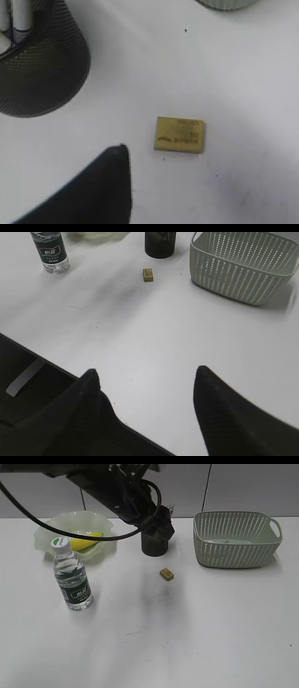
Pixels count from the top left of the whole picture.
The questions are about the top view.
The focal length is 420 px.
Query: State the lateral offset of the eraser seen at column 179, row 134 with respect to the gripper tips.
Result: left by 2.6 cm
Query: How far ahead, along the approach direction, is the eraser seen at column 179, row 134 from the gripper fingers?
Result: 14.8 cm
